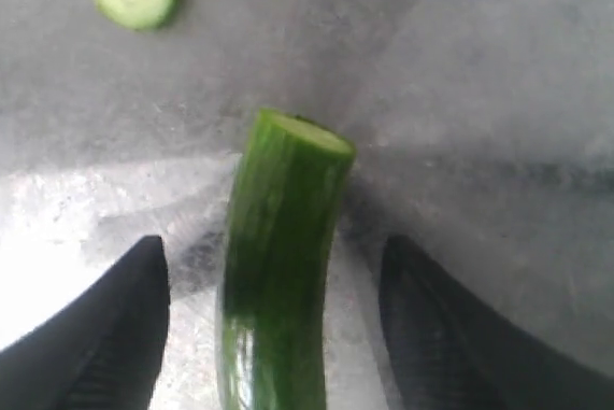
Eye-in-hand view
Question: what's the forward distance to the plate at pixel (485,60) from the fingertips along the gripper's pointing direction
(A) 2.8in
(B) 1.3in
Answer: (B) 1.3in

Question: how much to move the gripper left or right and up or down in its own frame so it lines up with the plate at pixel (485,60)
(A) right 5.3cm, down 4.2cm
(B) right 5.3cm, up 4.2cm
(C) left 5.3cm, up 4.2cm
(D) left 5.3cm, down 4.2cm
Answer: (B) right 5.3cm, up 4.2cm

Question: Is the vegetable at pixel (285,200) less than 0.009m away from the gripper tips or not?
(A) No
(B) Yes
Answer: (A) No

